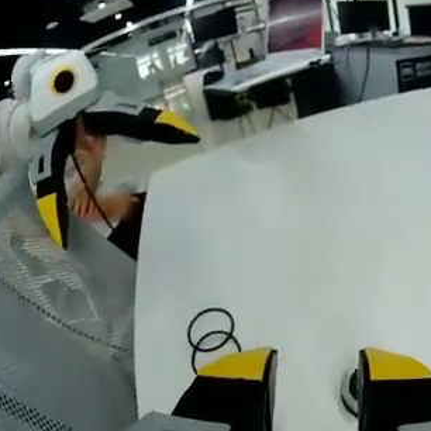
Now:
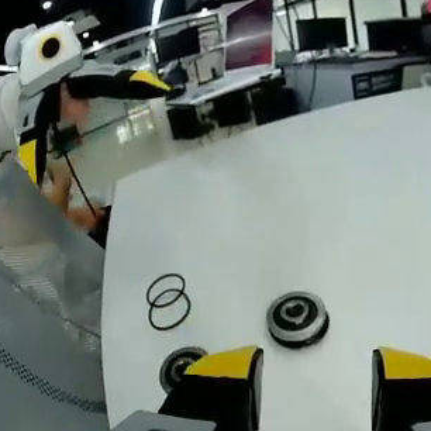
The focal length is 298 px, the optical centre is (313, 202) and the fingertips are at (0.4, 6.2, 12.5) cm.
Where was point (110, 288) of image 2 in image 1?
[143, 291]
